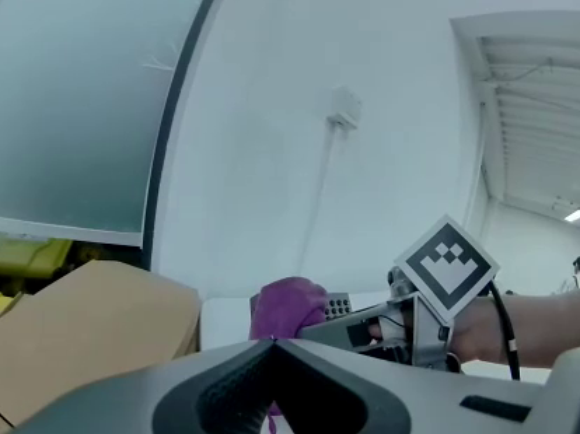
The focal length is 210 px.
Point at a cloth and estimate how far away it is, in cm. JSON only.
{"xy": [287, 305], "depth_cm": 22.4}
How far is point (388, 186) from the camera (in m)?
0.666
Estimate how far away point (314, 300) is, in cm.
22.4
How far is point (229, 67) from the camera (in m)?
0.313
